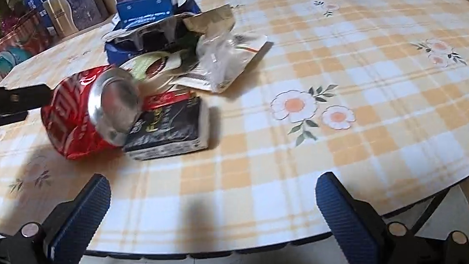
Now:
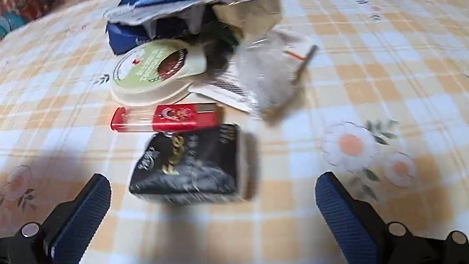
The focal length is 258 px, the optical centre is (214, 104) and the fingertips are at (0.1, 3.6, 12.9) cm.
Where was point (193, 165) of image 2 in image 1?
[168, 122]
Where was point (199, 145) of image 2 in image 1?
[172, 110]
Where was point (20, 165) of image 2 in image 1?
[37, 156]
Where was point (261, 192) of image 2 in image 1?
[221, 143]
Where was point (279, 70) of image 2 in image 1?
[229, 56]
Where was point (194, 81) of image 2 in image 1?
[173, 77]
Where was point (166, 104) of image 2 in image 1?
[153, 95]
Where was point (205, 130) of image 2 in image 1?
[177, 101]
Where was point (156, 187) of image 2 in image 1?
[142, 143]
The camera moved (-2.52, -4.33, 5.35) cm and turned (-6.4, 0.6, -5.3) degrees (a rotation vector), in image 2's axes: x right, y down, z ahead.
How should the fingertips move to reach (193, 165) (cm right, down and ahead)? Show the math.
In image 1: (168, 122)
Lens distortion: small
With the camera's turn undone = (168, 122) rotated by (6.4, -0.6, 5.3) degrees = (165, 89)
Parallax in y = 89 - 165 = -76 px
Pixels from centre = 89 - 104 = -15 px
Depth = (focal length × move down - pixels from centre × move ahead) / parallax = (258 × (-4.33) - (-15) × 5.35) / (-76) = (-1117.14 - (-80.25)) / (-76) = -1036.89 / (-76) = 13.6 cm
Right of the camera = (x - centre x) × depth / focal length = (193 - 214) × 13.6 / 258 = -1.1 cm
Down from the camera = (y - centre y) × depth / focal length = (165 - 104) × 13.6 / 258 = 3.2 cm
From the fingertips = (right, down, depth) - fingertips = (-1.1, 3.2, 13.6) - (0.1, 3.6, 12.9) = (-1.2, -0.4, 0.7) cm
Between the fingers? maybe
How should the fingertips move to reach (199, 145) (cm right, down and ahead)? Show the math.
In image 1: (172, 110)
Lens distortion: small
With the camera's turn undone = (172, 110) rotated by (6.4, -0.6, 5.3) degrees = (170, 77)
Parallax in y = 77 - 145 = -68 px
Pixels from centre = 77 - 104 = -27 px
Depth = (focal length × move down - pixels from centre × move ahead) / parallax = (258 × (-4.33) - (-27) × 5.35) / (-68) = (-1117.14 - (-144.45)) / (-68) = -972.69 / (-68) = 14.3 cm
Right of the camera = (x - centre x) × depth / focal length = (199 - 214) × 14.3 / 258 = -0.8 cm
Down from the camera = (y - centre y) × depth / focal length = (145 - 104) × 14.3 / 258 = 2.3 cm
From the fingertips = (right, down, depth) - fingertips = (-0.8, 2.3, 14.3) - (0.1, 3.6, 12.9) = (-0.9, -1.3, 1.4) cm
Between the fingers? no
